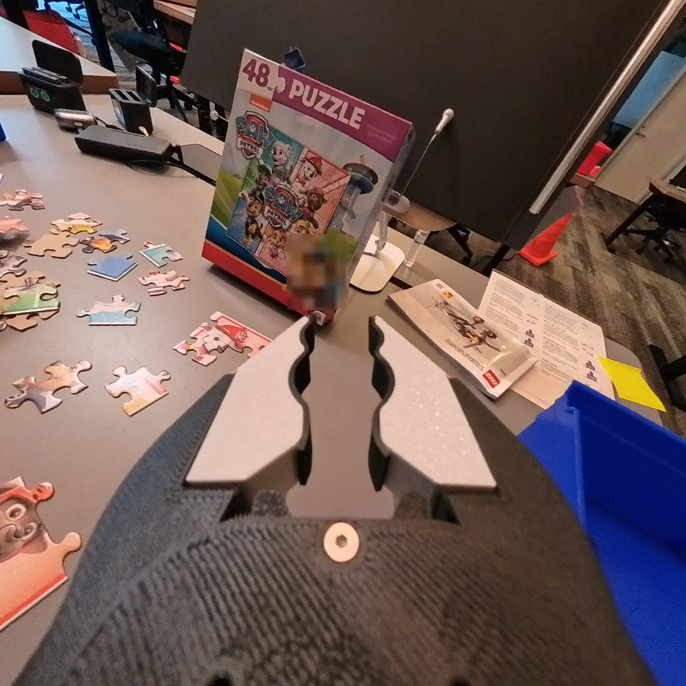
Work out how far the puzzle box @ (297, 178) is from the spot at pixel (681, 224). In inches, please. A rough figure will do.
190 inches
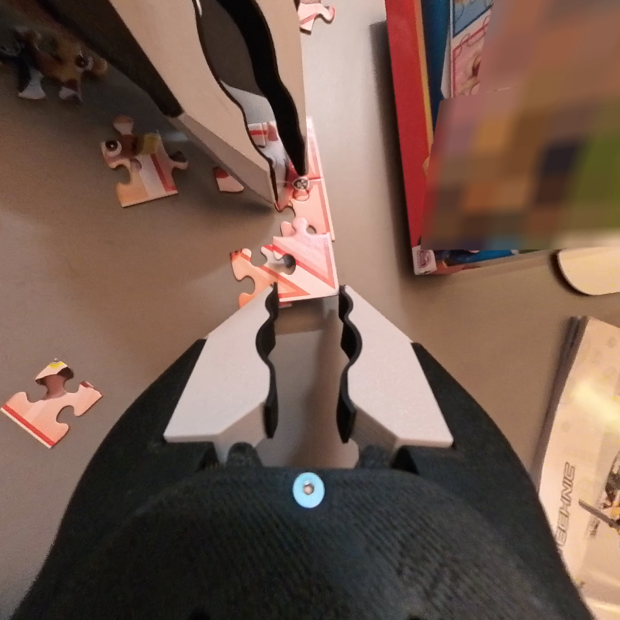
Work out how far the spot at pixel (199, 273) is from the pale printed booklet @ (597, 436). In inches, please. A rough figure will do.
12 inches
